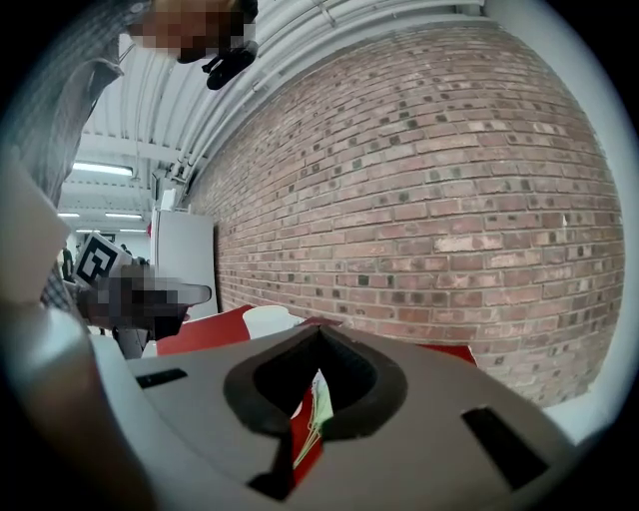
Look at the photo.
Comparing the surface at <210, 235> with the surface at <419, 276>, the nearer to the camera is the surface at <419, 276>.
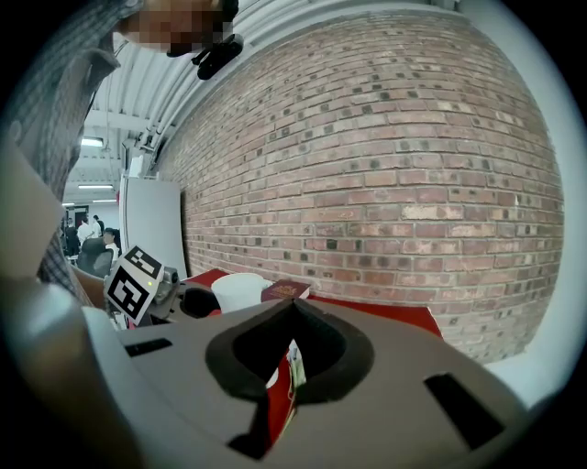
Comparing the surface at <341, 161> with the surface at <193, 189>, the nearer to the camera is the surface at <341, 161>.
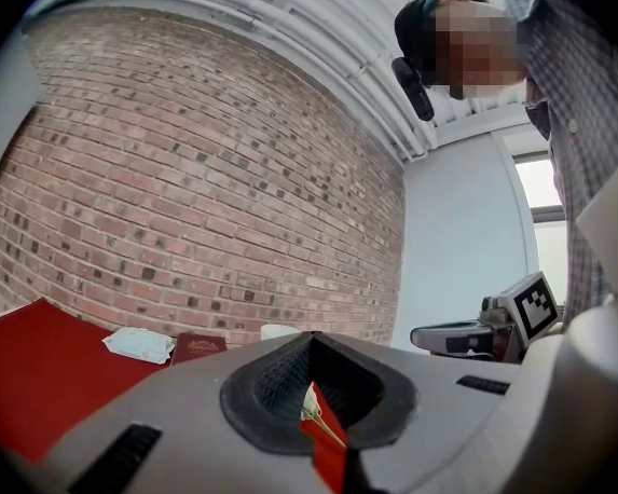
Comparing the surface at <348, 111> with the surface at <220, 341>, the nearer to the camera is the surface at <220, 341>.
